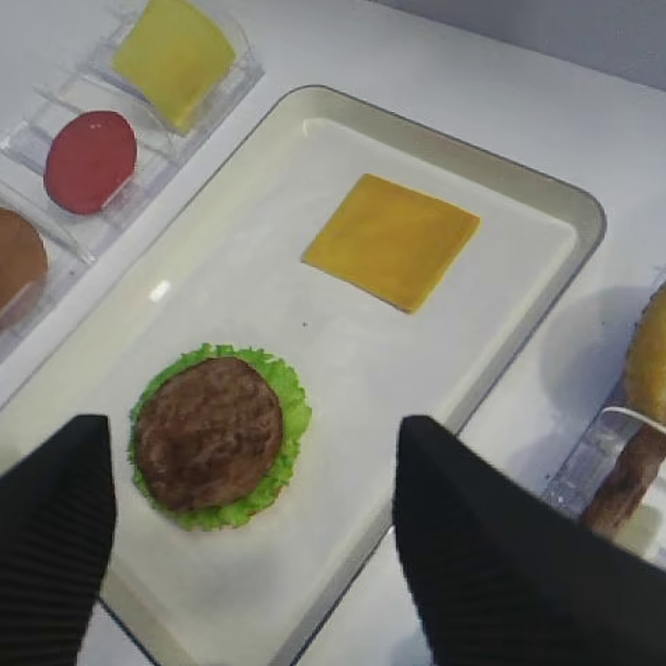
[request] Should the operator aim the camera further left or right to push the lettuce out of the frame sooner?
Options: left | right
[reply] right
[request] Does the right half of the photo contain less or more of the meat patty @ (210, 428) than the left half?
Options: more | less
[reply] less
